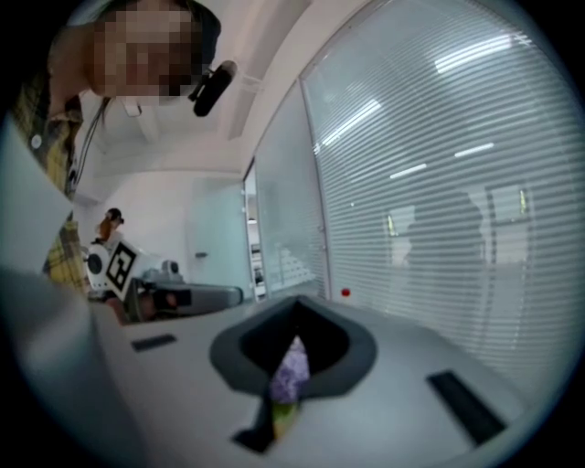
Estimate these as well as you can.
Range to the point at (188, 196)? About 200.8 centimetres
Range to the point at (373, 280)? About 45.8 centimetres
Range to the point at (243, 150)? About 229.2 centimetres
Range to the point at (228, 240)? About 227.1 centimetres
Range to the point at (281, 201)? About 107.8 centimetres
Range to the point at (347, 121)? About 49.5 centimetres
